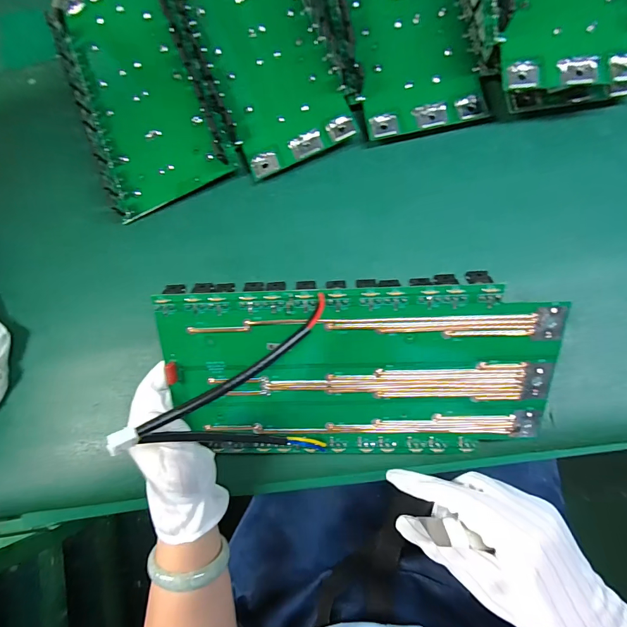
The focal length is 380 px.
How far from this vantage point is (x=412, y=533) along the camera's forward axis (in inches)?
10.69

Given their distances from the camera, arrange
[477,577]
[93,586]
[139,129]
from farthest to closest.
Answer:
1. [93,586]
2. [139,129]
3. [477,577]

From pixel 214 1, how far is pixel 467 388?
48.8cm

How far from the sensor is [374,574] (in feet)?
1.16

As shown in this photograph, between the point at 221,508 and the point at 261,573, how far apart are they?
0.532 feet

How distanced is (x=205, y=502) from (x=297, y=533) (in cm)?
15.2

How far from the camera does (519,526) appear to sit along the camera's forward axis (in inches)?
9.34

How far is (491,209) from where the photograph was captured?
1.208 feet

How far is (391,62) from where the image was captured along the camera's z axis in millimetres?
412

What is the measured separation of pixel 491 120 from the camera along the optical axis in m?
0.40

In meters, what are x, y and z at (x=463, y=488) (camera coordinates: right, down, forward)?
(0.105, 0.125, 0.265)

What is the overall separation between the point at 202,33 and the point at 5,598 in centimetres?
71.4

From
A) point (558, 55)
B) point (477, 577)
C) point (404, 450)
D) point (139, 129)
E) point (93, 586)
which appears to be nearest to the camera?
point (477, 577)

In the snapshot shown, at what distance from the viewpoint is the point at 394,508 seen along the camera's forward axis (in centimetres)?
39.3

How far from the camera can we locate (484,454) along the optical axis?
1.074 ft

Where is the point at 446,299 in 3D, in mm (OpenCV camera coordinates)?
(90, -8, 268)

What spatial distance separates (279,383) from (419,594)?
0.26 metres

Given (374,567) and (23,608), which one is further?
(23,608)

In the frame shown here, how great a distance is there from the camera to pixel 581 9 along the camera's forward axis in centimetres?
36.6

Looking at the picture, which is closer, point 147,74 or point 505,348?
point 505,348

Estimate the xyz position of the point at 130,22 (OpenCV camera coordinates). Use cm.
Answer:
(-20.4, -31.8, 43.3)

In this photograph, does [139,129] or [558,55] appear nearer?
[558,55]

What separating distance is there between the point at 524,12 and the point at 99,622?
92.4cm
